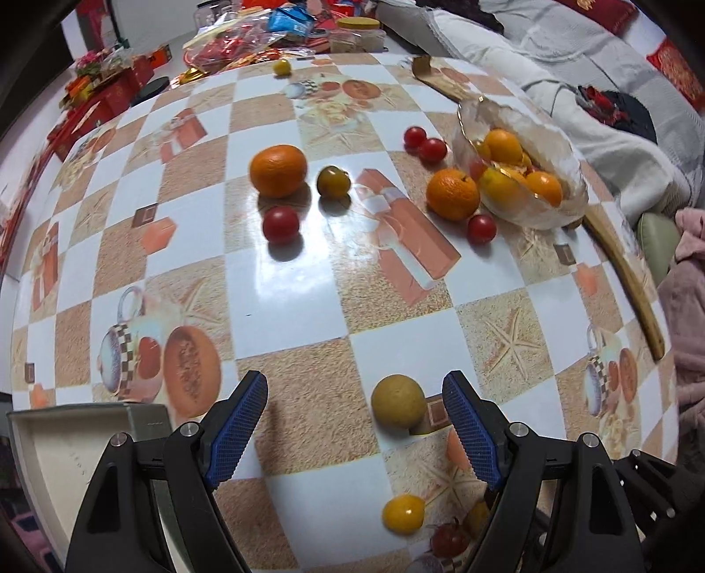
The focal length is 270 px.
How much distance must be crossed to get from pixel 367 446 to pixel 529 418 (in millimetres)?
103

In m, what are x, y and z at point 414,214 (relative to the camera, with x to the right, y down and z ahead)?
(0.040, -0.058, 0.173)

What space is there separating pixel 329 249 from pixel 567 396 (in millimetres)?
192

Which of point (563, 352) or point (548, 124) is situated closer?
point (563, 352)

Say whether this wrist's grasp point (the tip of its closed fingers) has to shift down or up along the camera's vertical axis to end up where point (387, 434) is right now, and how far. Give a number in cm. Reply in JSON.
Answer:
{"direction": "down", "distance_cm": 3.5}

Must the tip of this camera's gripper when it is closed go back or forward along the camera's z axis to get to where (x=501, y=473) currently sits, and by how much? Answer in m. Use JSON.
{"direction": "back", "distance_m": 0.074}

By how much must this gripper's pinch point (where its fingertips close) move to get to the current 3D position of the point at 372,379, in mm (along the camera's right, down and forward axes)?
(9, 6, 7)

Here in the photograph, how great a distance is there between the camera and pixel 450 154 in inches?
7.80

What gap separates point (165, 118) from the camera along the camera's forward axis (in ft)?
0.678

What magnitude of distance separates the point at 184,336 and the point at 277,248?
78 millimetres

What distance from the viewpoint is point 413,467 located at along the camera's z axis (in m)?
0.123

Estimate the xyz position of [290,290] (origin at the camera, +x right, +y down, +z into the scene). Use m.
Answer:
(-0.037, -0.006, 0.150)

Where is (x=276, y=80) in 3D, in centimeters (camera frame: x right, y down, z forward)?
(-9.2, -25.8, 23.1)

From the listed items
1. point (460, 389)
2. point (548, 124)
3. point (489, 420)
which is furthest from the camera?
point (548, 124)

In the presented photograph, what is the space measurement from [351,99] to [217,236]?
191 mm

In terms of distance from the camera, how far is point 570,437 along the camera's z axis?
5.06 inches

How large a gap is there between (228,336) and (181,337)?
3.2 centimetres

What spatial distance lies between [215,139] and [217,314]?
0.169 meters

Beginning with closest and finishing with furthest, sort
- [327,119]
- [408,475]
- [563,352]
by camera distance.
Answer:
[408,475]
[563,352]
[327,119]

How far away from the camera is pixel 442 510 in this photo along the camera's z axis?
11.4 cm

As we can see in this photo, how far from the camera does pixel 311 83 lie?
0.749 feet

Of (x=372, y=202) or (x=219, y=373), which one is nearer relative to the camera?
(x=219, y=373)

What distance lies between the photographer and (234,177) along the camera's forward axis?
17.6cm

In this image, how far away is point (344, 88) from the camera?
226mm

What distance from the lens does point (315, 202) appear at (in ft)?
0.562

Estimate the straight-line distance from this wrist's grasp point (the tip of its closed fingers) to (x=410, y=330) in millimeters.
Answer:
40
